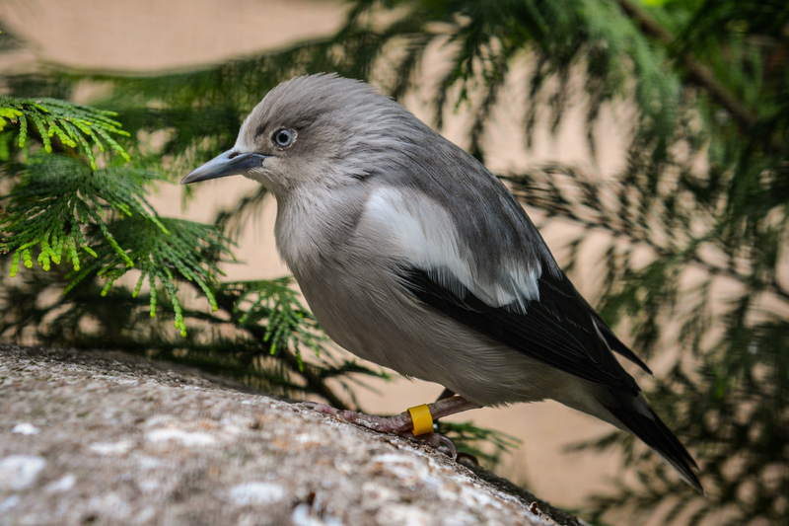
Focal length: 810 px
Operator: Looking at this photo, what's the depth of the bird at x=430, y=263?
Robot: 0.220 m
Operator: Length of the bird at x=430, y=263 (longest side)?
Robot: 0.167 m
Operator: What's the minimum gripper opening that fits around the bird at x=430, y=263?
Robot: 0.082 m
